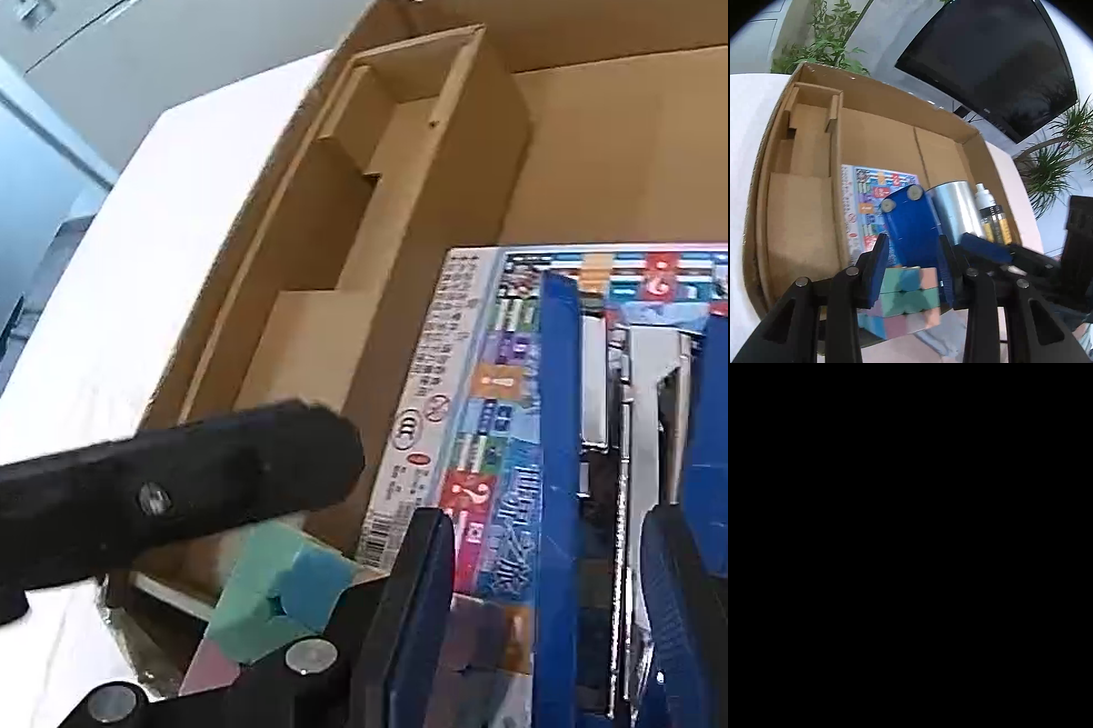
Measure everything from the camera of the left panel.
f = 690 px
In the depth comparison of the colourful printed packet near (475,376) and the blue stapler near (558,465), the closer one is the blue stapler.
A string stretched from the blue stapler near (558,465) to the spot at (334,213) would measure 203 millimetres.
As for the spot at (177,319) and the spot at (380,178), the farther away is the spot at (177,319).
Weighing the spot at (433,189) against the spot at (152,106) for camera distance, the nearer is the spot at (433,189).
